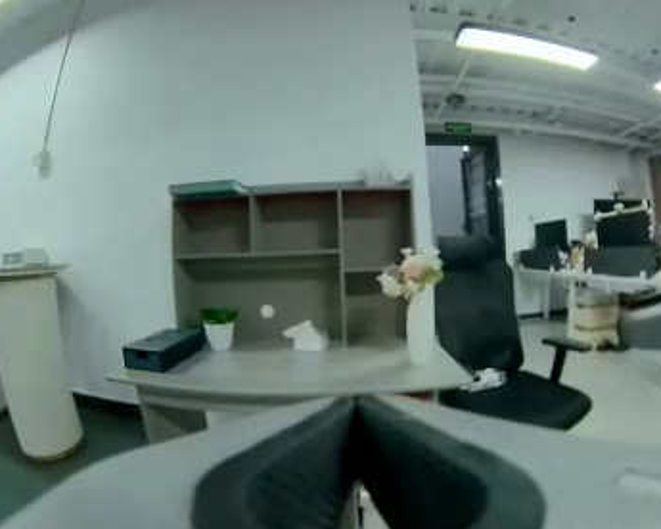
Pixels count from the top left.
Which lies at a shorter distance from the camera: the point at (161,217) or the point at (430,81)?
the point at (161,217)

Estimate the distance between the camera and the point at (322,56). In cm, please. No need to be exact.
103 cm

What's the depth to the point at (403,257) in cm? No need to be exact.
105 cm

From the point at (422,242), how far is the point at (403,257) in cm? No need to be exact.
9 cm

